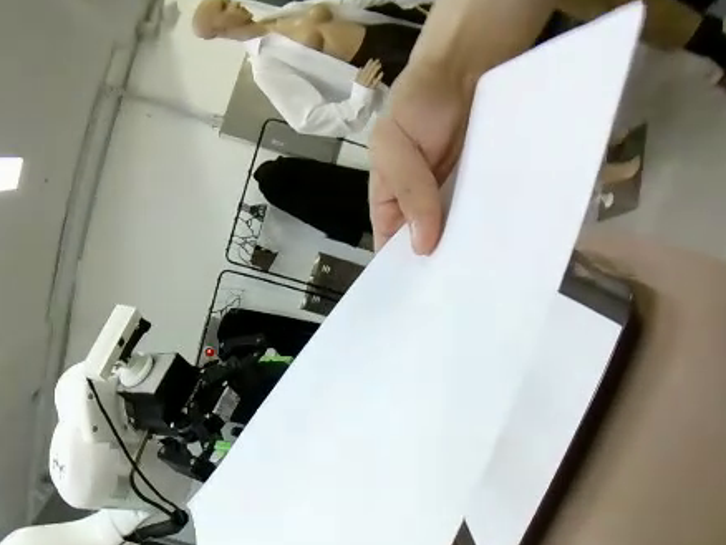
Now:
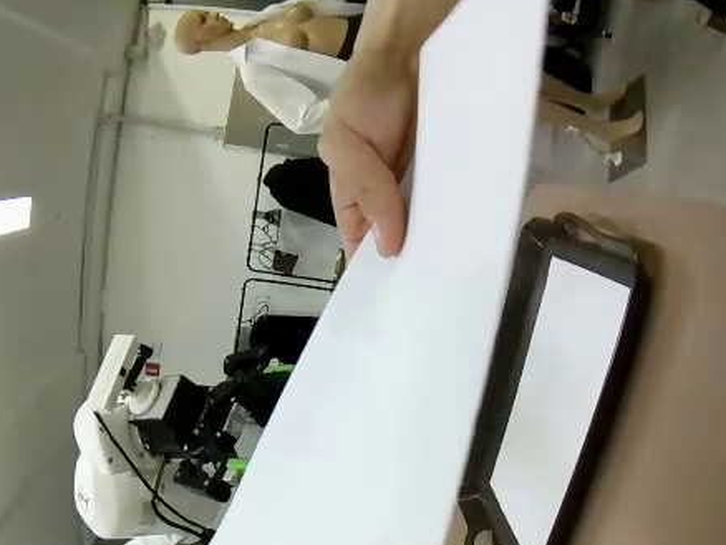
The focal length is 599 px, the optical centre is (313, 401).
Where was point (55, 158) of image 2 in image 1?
[52, 123]
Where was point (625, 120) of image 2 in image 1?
[622, 163]
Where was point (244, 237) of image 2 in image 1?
[226, 228]
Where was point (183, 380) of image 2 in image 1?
[178, 358]
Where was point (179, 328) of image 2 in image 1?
[150, 310]
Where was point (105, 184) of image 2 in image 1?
[96, 157]
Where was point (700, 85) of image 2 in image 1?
[701, 140]
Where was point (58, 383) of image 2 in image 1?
[23, 349]
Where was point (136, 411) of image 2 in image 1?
[127, 383]
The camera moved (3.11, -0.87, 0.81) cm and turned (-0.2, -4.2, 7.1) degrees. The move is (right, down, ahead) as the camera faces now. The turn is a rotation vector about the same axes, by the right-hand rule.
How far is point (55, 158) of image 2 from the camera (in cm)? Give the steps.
In image 1: (52, 123)
Lens distortion: too large to triangulate
Estimated depth ~ 316.9 cm
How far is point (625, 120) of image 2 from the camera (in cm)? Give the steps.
In image 1: (622, 163)
Lens distortion: too large to triangulate
Estimated depth ~ 189.9 cm
